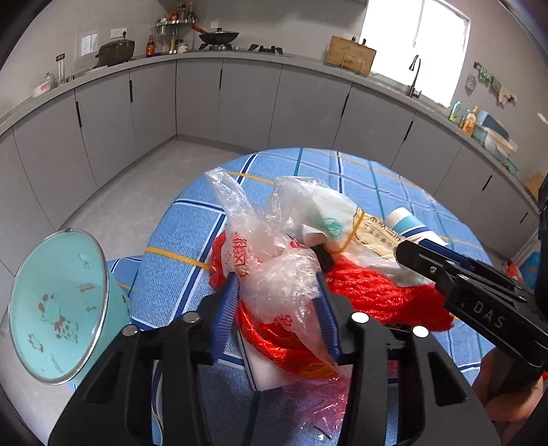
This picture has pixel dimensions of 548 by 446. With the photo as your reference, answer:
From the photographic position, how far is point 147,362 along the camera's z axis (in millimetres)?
56

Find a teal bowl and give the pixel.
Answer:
(59, 304)

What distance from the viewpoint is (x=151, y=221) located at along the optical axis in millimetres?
1004

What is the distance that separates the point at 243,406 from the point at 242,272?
10.8 cm

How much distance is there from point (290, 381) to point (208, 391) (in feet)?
0.203

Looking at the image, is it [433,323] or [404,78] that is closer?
[433,323]

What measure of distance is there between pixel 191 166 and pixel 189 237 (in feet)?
4.409

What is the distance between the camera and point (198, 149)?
155.9 cm

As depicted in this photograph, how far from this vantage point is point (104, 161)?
93.0 centimetres

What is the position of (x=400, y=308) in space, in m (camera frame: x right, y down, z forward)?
(0.085, 0.056, 0.116)

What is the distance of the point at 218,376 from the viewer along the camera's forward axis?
0.127m

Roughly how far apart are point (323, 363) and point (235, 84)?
58.73 inches

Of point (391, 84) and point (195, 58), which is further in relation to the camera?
point (391, 84)

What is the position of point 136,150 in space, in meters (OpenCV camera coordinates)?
(-0.960, -0.522, 1.181)

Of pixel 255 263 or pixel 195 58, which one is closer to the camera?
pixel 255 263

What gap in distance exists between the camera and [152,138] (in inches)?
50.58

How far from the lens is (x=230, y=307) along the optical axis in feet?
0.303

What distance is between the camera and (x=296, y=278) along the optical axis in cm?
10.5
